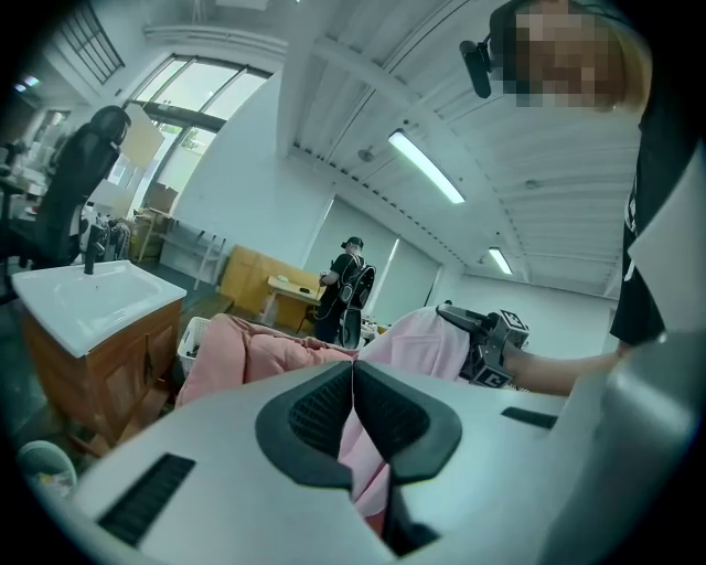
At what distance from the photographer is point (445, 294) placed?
4.493 meters

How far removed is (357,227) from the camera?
3384mm

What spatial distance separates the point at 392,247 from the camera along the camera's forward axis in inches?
149.91

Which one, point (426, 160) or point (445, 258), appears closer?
point (426, 160)

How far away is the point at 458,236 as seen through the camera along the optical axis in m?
3.346

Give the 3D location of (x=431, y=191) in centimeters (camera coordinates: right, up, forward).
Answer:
(129.9, 146.1, 238.9)

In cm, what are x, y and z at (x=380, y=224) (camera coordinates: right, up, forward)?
(61.6, 125.4, 358.6)

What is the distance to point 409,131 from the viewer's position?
148.5cm

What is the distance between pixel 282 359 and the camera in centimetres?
47.4

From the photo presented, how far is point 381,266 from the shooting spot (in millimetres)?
3752

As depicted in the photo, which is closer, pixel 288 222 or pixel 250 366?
pixel 250 366

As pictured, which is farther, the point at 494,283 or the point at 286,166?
the point at 494,283

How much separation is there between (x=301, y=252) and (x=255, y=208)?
1.084 metres

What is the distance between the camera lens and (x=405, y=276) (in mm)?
4079

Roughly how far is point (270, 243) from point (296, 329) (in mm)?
1515

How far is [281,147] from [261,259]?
185.9 centimetres

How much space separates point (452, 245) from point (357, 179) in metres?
2.893

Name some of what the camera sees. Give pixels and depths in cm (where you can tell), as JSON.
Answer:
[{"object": "person", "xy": [349, 288], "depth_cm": 161.4}, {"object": "seat", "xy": [248, 354], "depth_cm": 43.7}, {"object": "cloth", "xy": [425, 341]}]
